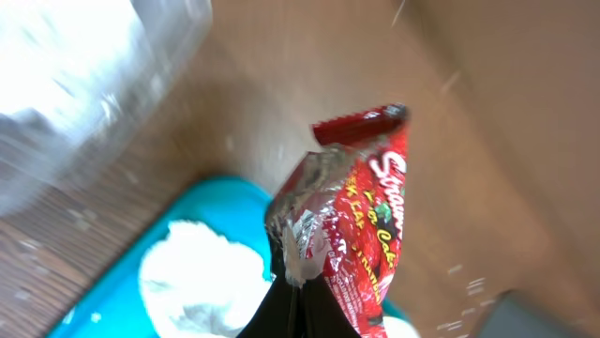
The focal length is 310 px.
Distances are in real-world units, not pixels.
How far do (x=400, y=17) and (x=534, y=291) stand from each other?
0.409 meters

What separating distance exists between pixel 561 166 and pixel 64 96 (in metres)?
0.507

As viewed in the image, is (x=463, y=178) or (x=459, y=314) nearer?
(x=463, y=178)

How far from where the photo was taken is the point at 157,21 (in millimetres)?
229

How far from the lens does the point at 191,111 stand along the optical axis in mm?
251

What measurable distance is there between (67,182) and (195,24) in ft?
0.513

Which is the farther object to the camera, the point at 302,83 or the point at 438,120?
the point at 438,120

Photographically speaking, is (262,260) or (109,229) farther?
(262,260)

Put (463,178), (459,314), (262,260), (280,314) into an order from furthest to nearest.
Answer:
(459,314) → (463,178) → (262,260) → (280,314)

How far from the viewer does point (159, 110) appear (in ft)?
0.799

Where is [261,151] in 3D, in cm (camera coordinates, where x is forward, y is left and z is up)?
(27.3, 3.6, 1.6)

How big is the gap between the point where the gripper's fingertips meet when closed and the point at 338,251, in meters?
0.015

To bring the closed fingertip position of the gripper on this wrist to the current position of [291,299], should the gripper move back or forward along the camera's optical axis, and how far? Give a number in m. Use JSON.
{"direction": "back", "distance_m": 0.026}

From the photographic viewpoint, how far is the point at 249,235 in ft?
0.909

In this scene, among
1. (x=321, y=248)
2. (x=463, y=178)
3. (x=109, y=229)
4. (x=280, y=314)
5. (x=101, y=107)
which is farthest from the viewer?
(x=463, y=178)

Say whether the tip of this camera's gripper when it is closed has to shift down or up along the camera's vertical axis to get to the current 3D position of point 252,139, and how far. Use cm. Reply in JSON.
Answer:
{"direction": "up", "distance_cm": 6.0}

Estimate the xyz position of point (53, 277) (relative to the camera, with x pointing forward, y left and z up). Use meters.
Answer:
(0.236, 0.194, -0.084)

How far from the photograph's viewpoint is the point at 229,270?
0.269 metres

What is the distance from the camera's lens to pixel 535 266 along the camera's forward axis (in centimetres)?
41.1

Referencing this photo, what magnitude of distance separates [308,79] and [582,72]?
0.308m

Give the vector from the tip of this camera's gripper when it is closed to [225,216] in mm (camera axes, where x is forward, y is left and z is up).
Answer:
(173, 65, -7)

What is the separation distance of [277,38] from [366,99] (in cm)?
10.2

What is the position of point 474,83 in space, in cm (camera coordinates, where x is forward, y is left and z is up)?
(33.0, -18.9, 9.4)

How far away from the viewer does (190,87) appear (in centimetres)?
24.8

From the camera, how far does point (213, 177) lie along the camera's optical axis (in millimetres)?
264

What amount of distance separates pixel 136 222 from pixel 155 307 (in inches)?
2.78

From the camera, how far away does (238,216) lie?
0.271 meters
